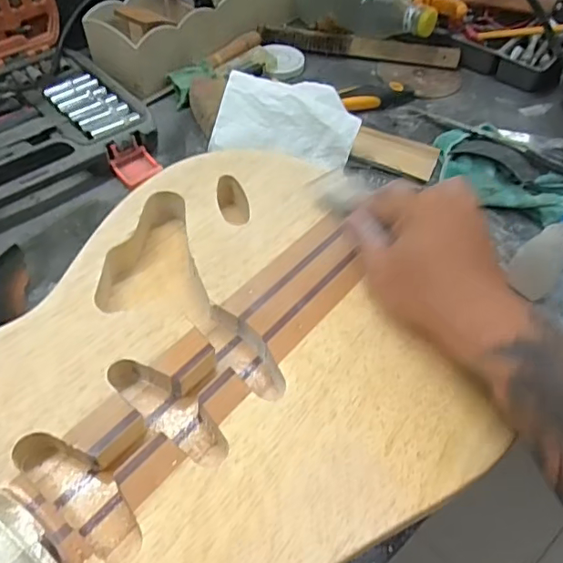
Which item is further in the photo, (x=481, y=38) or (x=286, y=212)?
(x=481, y=38)

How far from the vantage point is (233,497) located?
268 mm

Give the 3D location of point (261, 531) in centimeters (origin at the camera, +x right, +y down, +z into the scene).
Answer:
(-1.0, 12.3, 25.8)

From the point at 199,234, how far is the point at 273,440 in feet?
0.540

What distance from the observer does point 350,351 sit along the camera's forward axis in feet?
1.089

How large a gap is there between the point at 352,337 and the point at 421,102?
347mm

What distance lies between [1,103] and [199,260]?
286mm

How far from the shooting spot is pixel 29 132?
1.587 feet

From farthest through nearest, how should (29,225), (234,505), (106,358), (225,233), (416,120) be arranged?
(416,120) > (29,225) > (225,233) > (106,358) > (234,505)

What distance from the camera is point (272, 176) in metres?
0.433

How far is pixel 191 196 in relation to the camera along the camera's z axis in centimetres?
41.1

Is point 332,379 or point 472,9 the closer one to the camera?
point 332,379

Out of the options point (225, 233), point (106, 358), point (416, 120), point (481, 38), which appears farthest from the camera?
point (481, 38)

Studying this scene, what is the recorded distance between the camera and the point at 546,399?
0.895 ft

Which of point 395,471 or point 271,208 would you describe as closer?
point 395,471

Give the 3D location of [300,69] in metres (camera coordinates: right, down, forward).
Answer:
(0.021, -0.240, 0.598)

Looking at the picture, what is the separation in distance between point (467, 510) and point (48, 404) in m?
0.860

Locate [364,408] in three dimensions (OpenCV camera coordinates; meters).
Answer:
(0.048, 0.074, 0.306)

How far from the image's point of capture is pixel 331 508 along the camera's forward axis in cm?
26.8

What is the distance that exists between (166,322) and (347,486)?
0.481 feet

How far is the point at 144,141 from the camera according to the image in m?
0.482

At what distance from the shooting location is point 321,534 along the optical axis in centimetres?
26.0

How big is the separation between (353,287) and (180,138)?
0.258 meters
